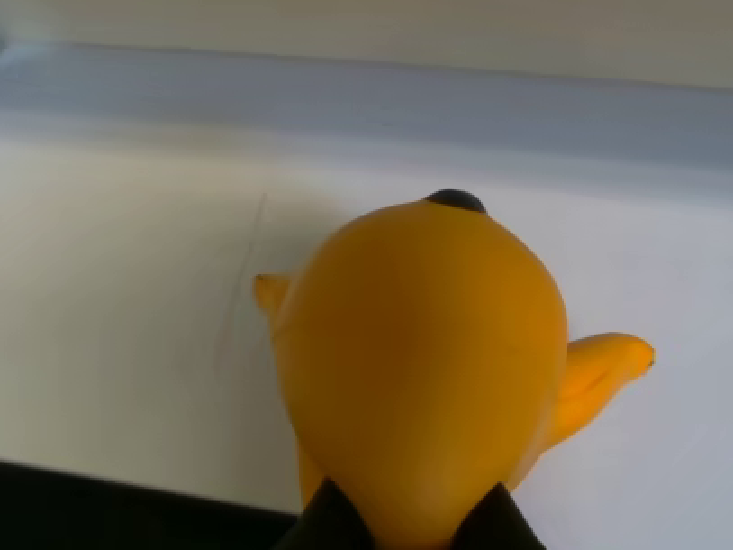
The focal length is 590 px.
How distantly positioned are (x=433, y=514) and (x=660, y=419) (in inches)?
5.83

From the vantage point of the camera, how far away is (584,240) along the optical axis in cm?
22.1

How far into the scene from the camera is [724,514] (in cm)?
17.2

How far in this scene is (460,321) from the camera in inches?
3.09

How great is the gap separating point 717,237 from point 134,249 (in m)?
0.228

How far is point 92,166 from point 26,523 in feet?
0.482

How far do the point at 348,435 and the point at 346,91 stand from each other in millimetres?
219

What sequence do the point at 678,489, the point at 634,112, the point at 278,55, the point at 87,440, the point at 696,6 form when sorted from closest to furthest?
the point at 678,489 < the point at 87,440 < the point at 696,6 < the point at 634,112 < the point at 278,55

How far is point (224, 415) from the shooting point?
0.661 feet

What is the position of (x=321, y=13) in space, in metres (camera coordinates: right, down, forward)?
(-0.019, -0.113, 0.256)

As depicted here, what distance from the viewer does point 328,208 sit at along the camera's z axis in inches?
9.39

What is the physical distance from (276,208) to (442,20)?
106mm

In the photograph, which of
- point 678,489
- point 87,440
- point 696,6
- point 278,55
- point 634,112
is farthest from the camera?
point 278,55

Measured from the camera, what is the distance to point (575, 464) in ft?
0.601

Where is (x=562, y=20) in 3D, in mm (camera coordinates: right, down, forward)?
(81, -104, 239)

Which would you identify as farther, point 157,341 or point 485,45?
point 485,45

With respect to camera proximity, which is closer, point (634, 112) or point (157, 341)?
point (157, 341)

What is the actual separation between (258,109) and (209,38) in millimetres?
46

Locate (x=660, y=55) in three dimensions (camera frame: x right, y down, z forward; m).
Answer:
(0.124, -0.093, 0.244)

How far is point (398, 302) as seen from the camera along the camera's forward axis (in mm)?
81

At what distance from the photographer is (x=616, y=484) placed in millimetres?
180

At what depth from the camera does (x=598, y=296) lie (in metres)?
0.210

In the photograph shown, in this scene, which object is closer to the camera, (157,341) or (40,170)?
(157,341)
